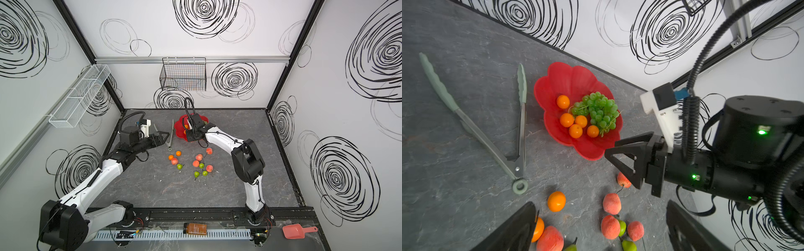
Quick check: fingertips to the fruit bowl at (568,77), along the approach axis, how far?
0.339 meters
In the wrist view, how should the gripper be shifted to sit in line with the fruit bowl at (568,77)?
Left: 0.088 meters / up: 0.028 meters
